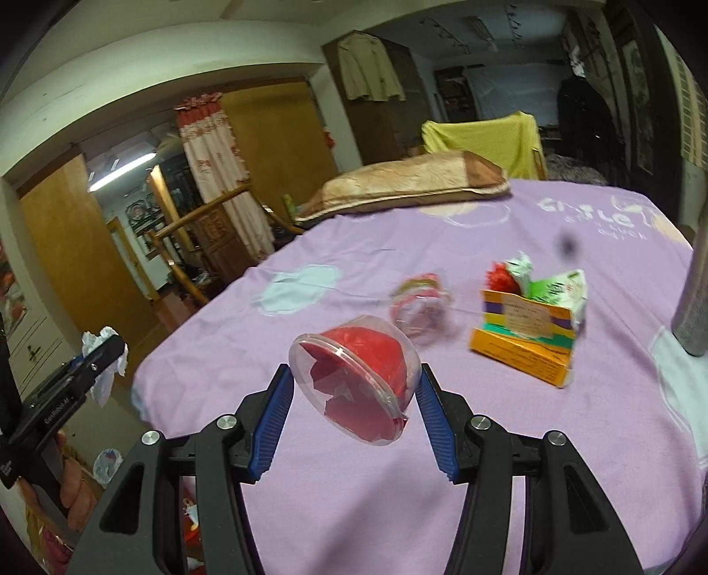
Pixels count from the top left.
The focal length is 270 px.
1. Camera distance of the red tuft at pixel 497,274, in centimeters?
26.6 cm
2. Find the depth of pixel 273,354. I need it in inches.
12.6 in
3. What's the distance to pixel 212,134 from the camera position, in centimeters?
149.7 cm
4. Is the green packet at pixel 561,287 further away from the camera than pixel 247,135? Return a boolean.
false
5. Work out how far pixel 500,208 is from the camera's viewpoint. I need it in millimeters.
493 mm
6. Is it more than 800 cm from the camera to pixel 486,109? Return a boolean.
false
